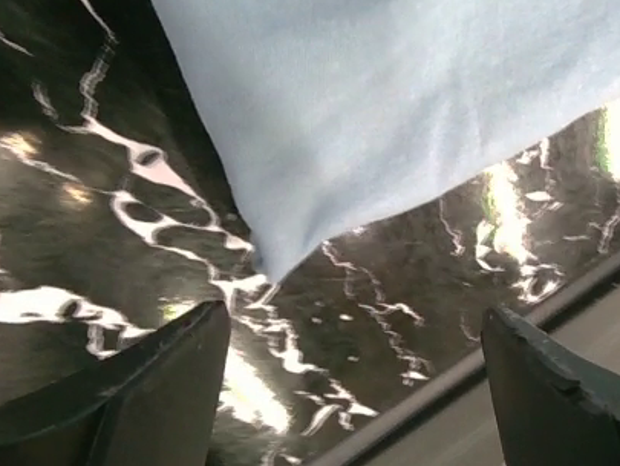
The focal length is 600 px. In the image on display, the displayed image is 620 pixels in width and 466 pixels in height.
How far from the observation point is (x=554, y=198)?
0.951ft

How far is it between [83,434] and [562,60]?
193mm

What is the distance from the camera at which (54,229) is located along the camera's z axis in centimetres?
19.2

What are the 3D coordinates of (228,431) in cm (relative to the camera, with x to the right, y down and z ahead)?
(-3.8, 9.3, 28.2)

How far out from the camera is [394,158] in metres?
0.197

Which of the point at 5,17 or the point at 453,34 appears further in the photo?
the point at 453,34

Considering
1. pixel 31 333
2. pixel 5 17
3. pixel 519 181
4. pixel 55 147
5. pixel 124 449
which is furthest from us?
pixel 519 181

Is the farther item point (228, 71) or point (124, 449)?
point (228, 71)

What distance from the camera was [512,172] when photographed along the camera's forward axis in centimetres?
26.6

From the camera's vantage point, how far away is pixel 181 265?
0.220 meters

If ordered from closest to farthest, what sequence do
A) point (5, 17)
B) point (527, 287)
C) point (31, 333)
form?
point (5, 17) → point (31, 333) → point (527, 287)

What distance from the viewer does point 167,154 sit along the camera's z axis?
0.636 ft

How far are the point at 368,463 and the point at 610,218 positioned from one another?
20.0 centimetres

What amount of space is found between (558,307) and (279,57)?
262mm

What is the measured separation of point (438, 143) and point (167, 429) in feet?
0.442

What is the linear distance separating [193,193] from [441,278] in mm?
136

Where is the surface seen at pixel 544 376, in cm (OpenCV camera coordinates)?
(3.9, 2.4, 9.7)

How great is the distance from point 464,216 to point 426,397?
127mm

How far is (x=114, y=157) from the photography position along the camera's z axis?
0.187 meters

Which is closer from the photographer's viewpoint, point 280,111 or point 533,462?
point 533,462

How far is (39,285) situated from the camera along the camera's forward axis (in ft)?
0.659

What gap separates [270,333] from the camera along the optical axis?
25.8 cm

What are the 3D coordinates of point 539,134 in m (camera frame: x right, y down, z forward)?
(0.088, -0.038, 0.222)
